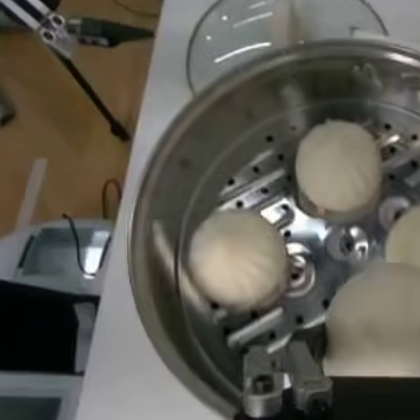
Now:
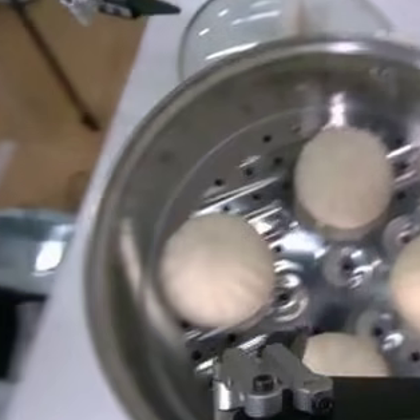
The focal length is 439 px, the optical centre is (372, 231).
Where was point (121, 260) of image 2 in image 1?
[157, 257]
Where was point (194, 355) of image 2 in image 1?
[225, 329]
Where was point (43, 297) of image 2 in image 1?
[97, 296]
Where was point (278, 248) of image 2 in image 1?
[288, 233]
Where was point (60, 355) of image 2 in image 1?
[117, 342]
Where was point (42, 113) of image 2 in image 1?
[70, 127]
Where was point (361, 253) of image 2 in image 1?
[360, 231]
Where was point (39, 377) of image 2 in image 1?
[102, 362]
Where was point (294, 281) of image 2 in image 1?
[303, 260]
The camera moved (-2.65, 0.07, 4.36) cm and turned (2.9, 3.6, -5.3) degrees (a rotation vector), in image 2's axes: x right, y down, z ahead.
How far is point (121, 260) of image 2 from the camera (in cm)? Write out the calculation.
In image 1: (157, 257)
Lens distortion: small
Corrected for the turn = (157, 257) rotated by (-2.9, -3.6, 5.3) degrees = (118, 259)
Shift in x = 118 - 121 = -3 px, too small to triangulate
Depth ~ 27.1 cm
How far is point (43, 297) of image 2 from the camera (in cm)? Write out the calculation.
In image 1: (97, 296)
Lens distortion: too large to triangulate
Depth ~ 88.2 cm
